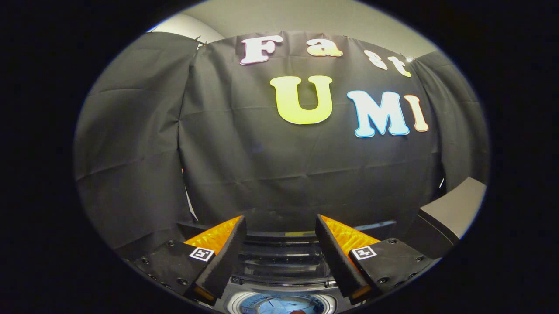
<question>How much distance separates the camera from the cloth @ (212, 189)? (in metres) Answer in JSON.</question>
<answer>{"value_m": 0.610}</answer>
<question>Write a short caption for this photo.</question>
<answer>A fisheye view past two gripper fingers toward colorful letters on a dark curtain.</answer>
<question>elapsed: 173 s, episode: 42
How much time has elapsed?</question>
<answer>173 s</answer>
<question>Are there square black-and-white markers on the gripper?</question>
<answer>Yes, one on each side</answer>
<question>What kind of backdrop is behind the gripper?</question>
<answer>A dark cloth curtain</answer>
